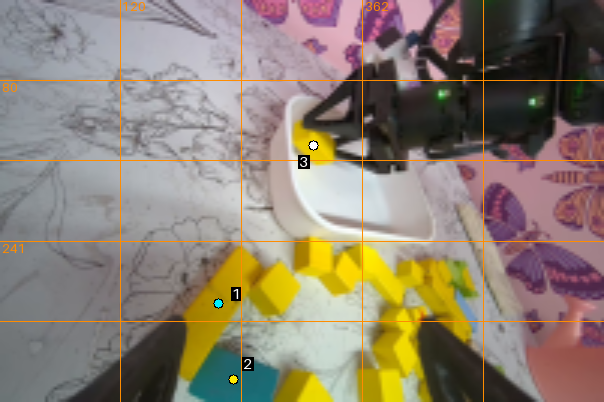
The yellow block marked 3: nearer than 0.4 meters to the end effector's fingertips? yes
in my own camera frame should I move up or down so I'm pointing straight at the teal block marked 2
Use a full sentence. In my own camera frame, to point at the teal block marked 2 I have to go down.
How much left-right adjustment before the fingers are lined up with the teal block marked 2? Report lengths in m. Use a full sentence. Measured sideways from the fingers, the position of the teal block marked 2 is 0.047 meters left.
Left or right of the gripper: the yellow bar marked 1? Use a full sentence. The yellow bar marked 1 is positioned to the gripper's left.
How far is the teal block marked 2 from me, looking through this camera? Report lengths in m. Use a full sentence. Relative to the camera, the teal block marked 2 sits at a depth of 0.160 meters.
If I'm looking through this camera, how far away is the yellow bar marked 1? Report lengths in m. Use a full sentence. Measured from the camera, the yellow bar marked 1 is 0.181 meters away.
